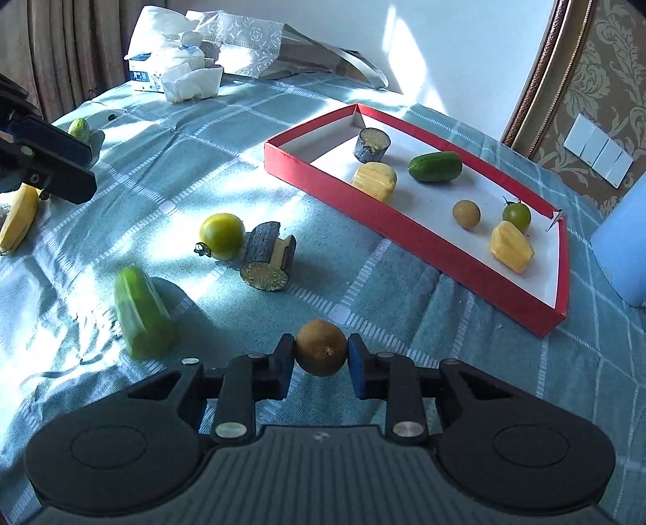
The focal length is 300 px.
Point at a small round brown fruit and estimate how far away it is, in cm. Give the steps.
Position in the image: (319, 343)
Edges: (321, 319), (321, 376)
Apparent size = 376 − 319 = 57 px
Real size ≈ 2.7 cm
Depth = focal length × real size / apparent size = 300 × 2.7 / 57 = 14.2 cm
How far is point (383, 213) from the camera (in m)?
0.236
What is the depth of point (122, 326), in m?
0.150
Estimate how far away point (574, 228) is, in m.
0.339
